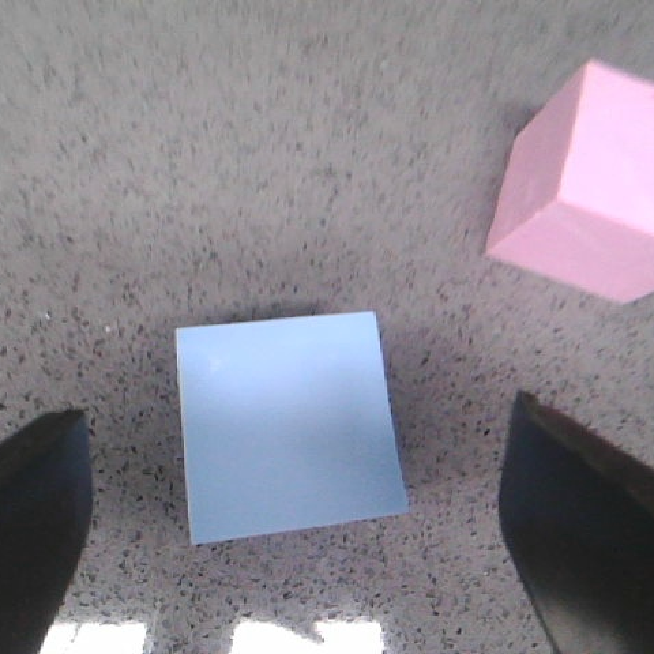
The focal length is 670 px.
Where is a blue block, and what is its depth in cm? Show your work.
Pixel: (288, 423)
Edges: (280, 320), (299, 529)
Span in pixels = √((299 − 280)² + (529 − 320)²) = 210 px
Physical span ≈ 5.9 cm
Distance = focal length × physical span / span in pixels = 670 × 5.9 / 210 = 18.8 cm
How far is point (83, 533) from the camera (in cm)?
9.7
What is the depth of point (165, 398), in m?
0.25
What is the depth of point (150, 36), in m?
0.29
